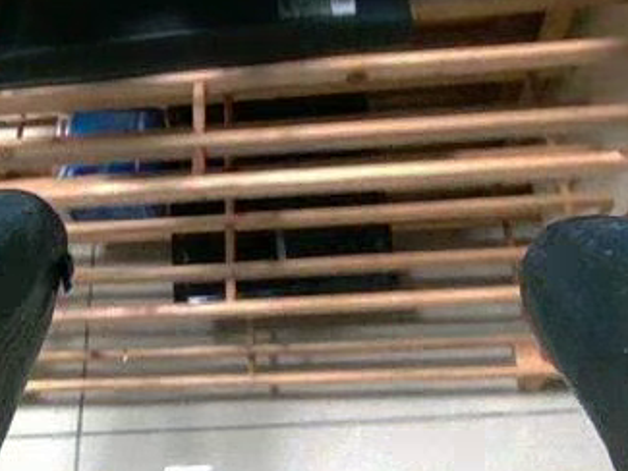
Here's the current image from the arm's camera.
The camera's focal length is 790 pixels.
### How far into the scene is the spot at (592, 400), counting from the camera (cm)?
Around 9.3 cm.

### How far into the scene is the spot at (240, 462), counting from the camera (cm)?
Around 81.3 cm.

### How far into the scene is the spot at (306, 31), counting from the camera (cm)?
Around 40.4 cm.

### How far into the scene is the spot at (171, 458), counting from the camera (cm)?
Around 81.7 cm.

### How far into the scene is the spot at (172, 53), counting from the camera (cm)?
Around 40.9 cm.

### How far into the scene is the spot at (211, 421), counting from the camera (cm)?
Around 82.7 cm.

